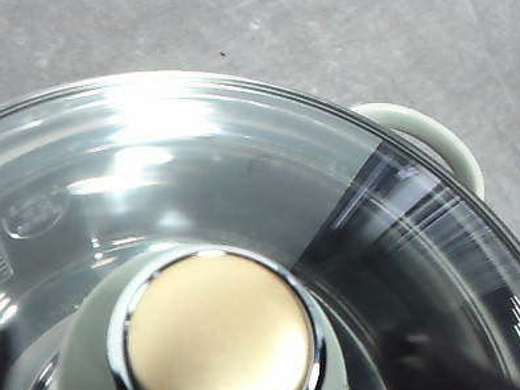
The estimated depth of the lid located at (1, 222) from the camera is 0.220 meters.
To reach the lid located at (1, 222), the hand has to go left.
